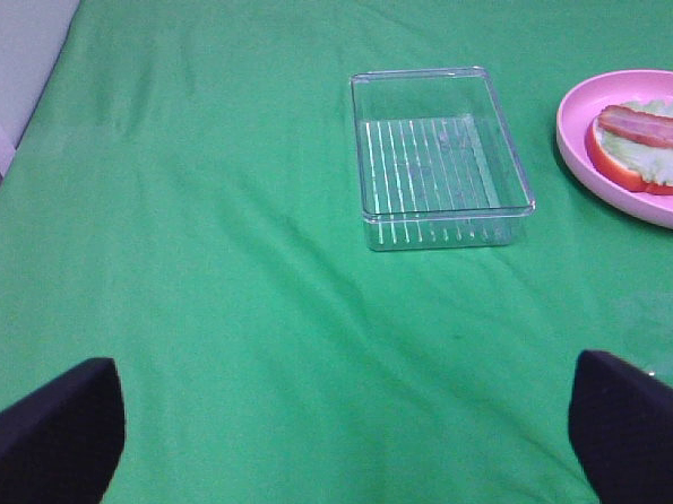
How far ahead of your fingertips is the green cloth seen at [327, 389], counting only the way the gripper faces (inches)?

8.8in

Work out how far left or right the green cloth is from the claw. Answer in inches.

left by 0.4in

